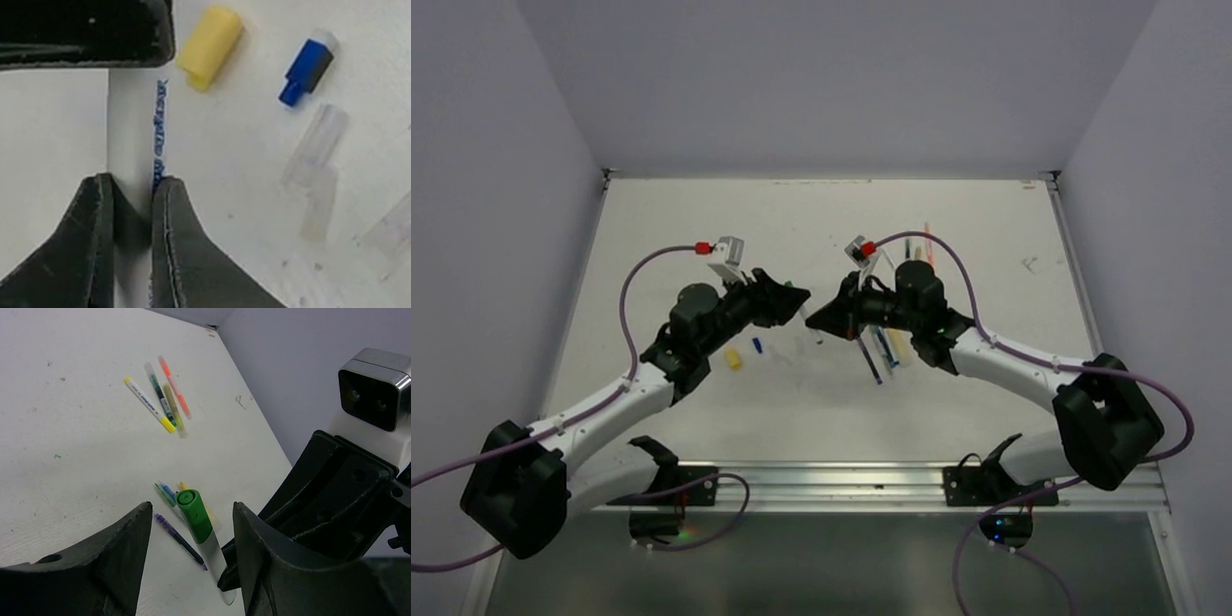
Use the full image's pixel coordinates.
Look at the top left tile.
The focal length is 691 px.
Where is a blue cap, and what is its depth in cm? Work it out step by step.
Location: (308, 65)
Edges: (285, 105), (324, 41)
Span in the image = √((324 − 285)² + (105 − 41)²) = 75 px
Actual span ≈ 3.6 cm
Distance = focal length × actual span / span in the image = 691 × 3.6 / 75 = 33.2 cm
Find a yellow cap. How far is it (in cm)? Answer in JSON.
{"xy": [210, 44], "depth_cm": 36.4}
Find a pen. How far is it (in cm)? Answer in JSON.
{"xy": [140, 112], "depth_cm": 13.4}
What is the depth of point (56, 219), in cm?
39.4
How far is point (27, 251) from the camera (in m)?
0.40
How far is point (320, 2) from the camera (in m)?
0.36
